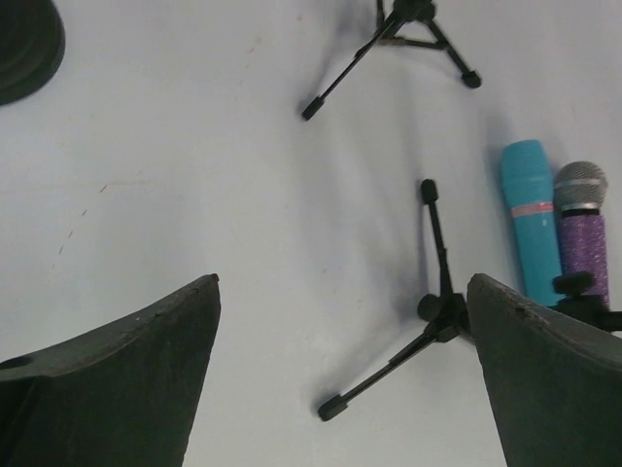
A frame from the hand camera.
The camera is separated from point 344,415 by 0.311 meters.
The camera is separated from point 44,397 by 0.067 meters.
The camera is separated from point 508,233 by 0.397 meters.
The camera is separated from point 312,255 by 0.326 meters.
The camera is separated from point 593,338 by 0.084 meters.
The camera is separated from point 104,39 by 0.304 meters.
